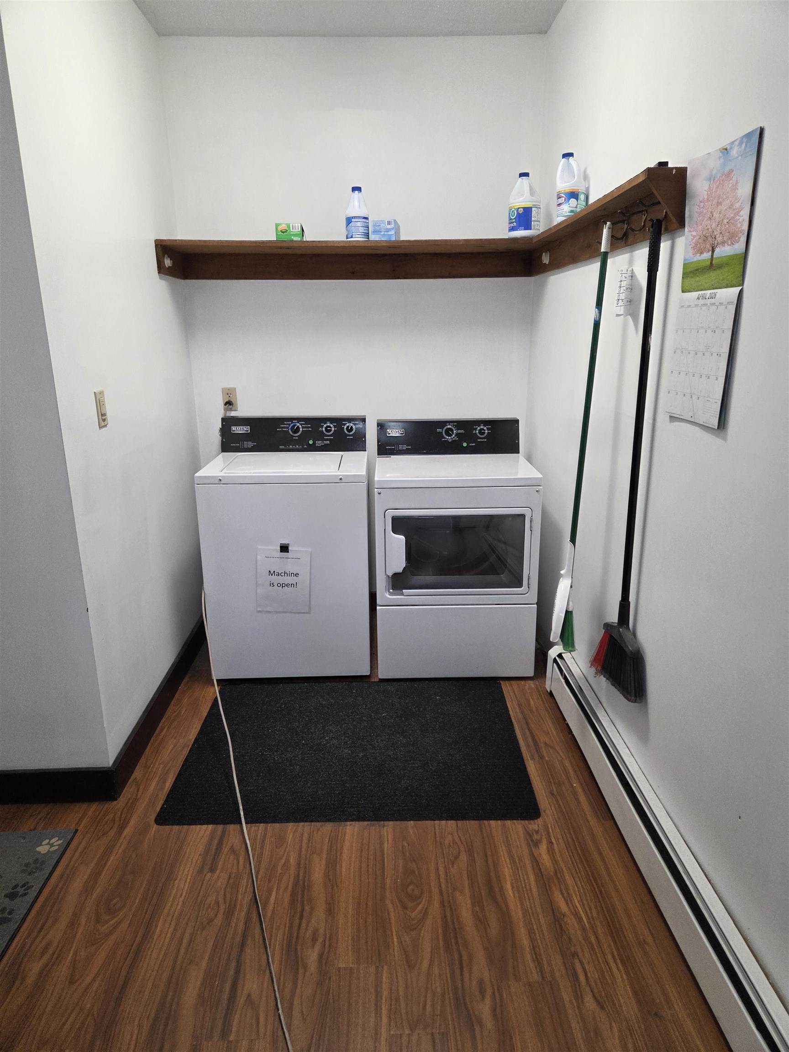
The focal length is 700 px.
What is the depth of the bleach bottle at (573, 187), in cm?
258.7
